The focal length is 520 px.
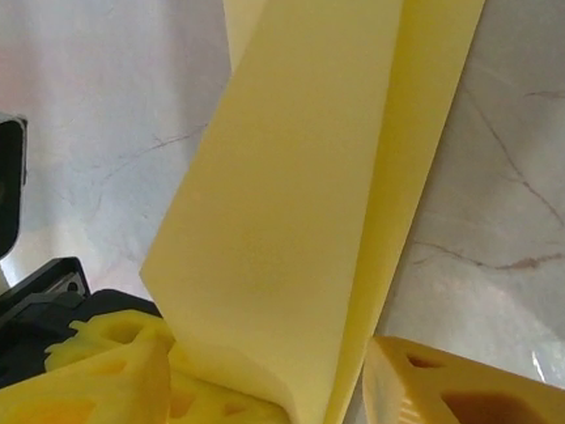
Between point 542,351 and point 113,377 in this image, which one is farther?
point 542,351

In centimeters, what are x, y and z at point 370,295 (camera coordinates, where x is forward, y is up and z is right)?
(12.0, -1.9, 2.0)

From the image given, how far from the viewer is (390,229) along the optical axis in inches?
4.45

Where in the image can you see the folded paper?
(328, 159)

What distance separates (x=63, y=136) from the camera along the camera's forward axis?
251mm

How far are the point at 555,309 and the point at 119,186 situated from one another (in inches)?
6.81

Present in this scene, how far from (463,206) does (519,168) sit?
14mm

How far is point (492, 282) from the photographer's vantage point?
104 millimetres

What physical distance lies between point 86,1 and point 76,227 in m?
0.128

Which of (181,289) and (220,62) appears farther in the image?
(220,62)

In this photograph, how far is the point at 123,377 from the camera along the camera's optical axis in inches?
3.01

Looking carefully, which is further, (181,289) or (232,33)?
(232,33)

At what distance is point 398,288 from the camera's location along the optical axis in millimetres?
122

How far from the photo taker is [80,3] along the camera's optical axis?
0.198 m

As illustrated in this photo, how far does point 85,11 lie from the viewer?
196mm

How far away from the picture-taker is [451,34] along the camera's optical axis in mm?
92

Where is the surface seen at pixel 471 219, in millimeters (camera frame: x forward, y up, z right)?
(103, -1, 37)
